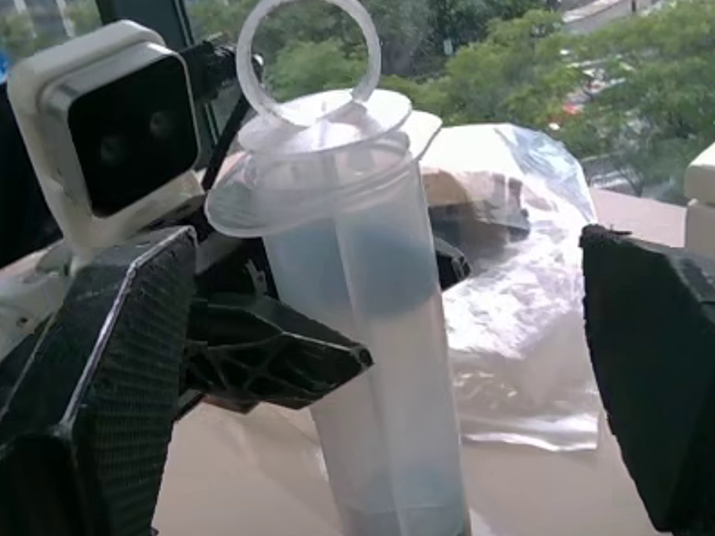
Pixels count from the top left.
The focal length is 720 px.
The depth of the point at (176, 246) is 9.5 centimetres.
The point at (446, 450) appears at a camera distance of 22.4 centimetres.
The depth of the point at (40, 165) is 19.4 centimetres.
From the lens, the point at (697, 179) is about 30.4 centimetres away.
